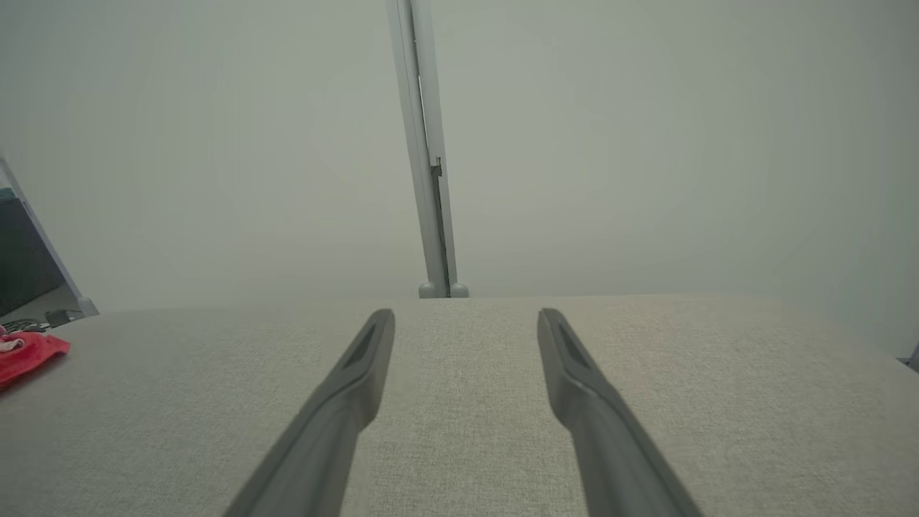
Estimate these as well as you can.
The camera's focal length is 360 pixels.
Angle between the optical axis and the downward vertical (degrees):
71
